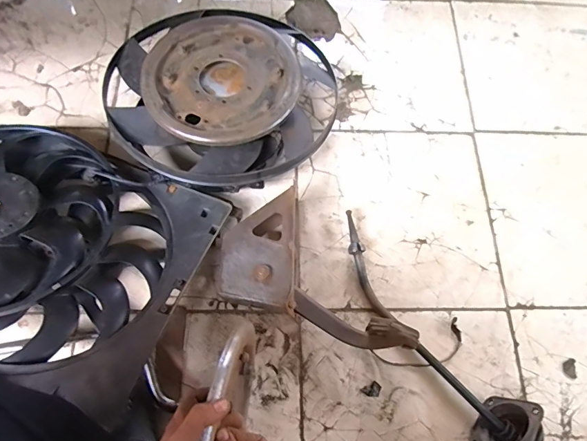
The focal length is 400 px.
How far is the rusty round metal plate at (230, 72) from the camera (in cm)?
78.1
